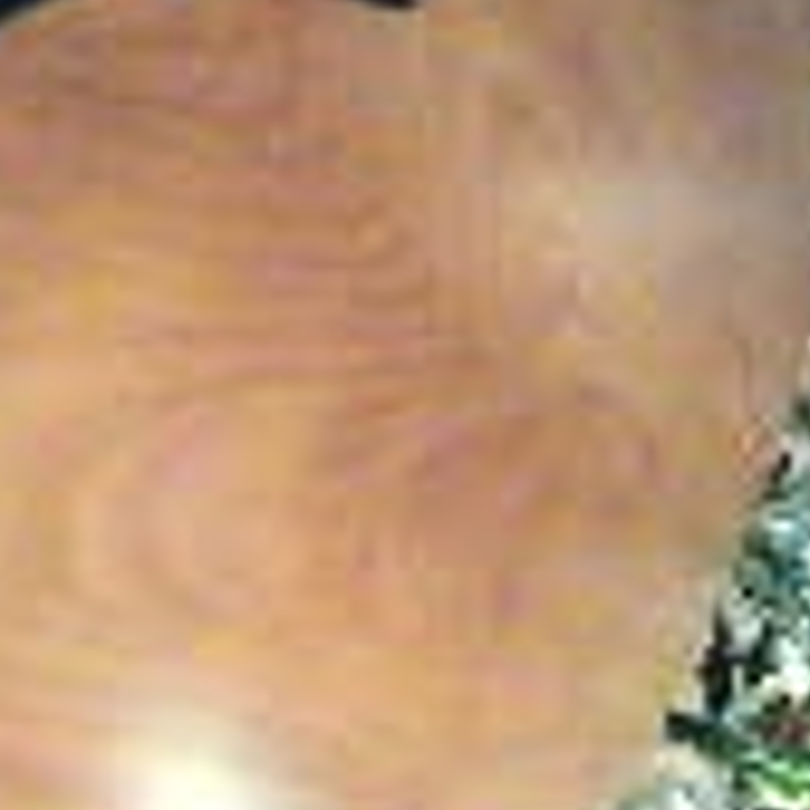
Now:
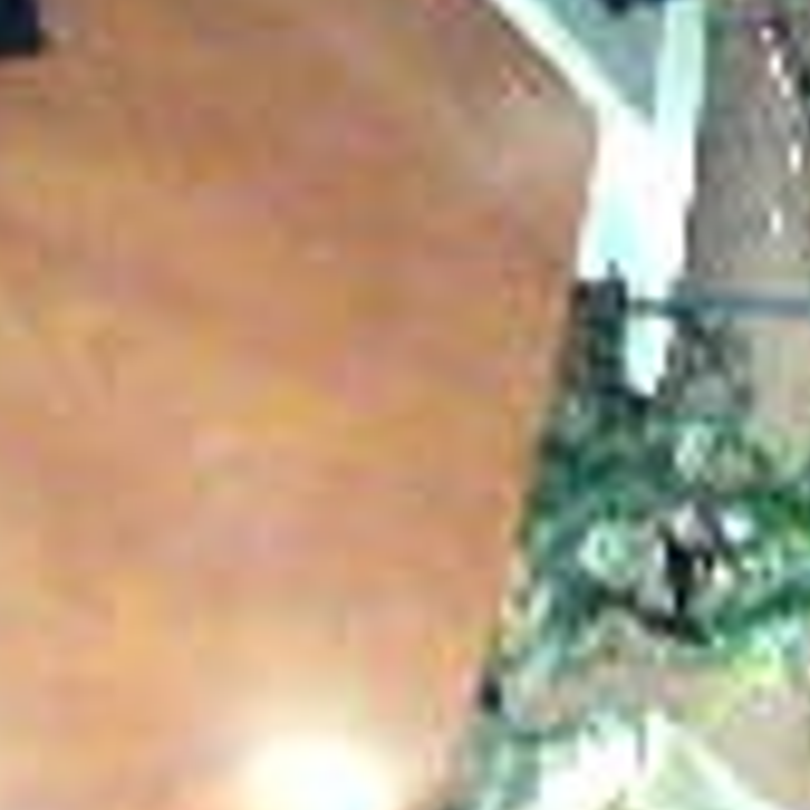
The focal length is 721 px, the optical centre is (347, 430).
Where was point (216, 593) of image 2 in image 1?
[489, 596]
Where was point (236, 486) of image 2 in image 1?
[563, 425]
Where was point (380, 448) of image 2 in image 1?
[680, 434]
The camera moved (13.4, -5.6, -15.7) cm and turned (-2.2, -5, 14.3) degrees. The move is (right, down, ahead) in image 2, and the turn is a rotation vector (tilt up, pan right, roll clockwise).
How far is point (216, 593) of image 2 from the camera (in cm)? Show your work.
Same point in image 1: (489, 596)
Lens distortion: small
Corrected for the turn = (489, 596) rotated by (2.2, 5, -14.3) degrees = (588, 522)
Parallax in x = 588 - 216 = 372 px
Pixels from centre = 588 - 347 = 241 px
Depth = (focal length * move right - pixels from centre * move ahead) / parallax = (721 * 13.4 - 241 * (-15.7)) / 372 = (9661.4 - (-3783.7)) / 372 = 13445.1 / 372 = 36.1 cm
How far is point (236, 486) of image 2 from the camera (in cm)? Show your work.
Same point in image 1: (563, 425)
Lens distortion: small
Corrected for the turn = (563, 425) rotated by (2.2, 5, -14.3) degrees = (622, 334)
Parallax in x = 622 - 236 = 386 px
Pixels from centre = 622 - 347 = 275 px
Depth = (focal length * move right - pixels from centre * move ahead) / parallax = (721 * 13.4 - 275 * (-15.7)) / 386 = (9661.4 - (-4317.5)) / 386 = 13978.9 / 386 = 36.2 cm
